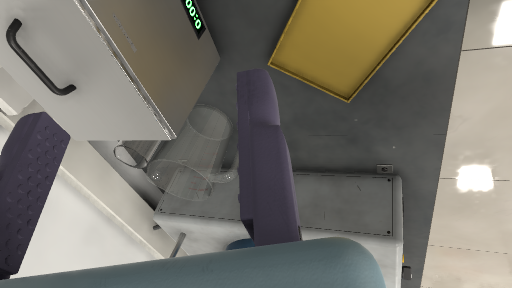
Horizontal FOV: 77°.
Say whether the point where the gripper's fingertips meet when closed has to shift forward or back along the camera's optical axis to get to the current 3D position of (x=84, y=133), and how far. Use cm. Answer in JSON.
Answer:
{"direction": "forward", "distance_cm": 32.4}

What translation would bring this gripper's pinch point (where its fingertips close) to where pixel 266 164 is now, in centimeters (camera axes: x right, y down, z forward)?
(0.9, 2.5, -3.3)

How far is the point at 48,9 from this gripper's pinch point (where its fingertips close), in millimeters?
272

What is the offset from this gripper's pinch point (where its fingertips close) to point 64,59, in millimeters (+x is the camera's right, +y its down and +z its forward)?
(-193, -68, 221)

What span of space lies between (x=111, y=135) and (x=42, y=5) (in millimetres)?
177

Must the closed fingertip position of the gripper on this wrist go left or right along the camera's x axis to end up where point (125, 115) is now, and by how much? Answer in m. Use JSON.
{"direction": "left", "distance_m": 0.149}

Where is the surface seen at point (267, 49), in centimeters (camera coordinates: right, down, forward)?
(1.7, -14.1, 48.4)

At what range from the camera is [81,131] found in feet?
1.440

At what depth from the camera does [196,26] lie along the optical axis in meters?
0.441

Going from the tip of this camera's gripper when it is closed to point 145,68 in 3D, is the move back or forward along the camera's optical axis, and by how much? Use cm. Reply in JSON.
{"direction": "forward", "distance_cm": 23.4}

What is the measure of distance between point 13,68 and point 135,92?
6.08 inches

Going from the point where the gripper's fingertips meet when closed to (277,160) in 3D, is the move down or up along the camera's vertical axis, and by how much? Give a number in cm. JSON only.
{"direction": "down", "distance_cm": 2.4}

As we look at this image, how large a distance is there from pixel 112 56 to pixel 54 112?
0.166 meters

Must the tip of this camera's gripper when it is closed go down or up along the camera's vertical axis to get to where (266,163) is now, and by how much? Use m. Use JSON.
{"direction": "down", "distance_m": 0.025}

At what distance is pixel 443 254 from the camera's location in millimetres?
2356

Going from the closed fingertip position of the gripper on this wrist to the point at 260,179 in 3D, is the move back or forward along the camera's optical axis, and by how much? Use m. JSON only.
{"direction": "back", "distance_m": 0.036}

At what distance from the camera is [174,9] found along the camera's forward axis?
39.8 centimetres

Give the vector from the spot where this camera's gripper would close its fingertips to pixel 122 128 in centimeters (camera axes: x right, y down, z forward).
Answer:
(-16.2, 0.0, 29.0)

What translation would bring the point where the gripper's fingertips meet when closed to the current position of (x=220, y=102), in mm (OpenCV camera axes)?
(-59, -57, 480)

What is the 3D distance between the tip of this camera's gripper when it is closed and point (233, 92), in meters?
0.459
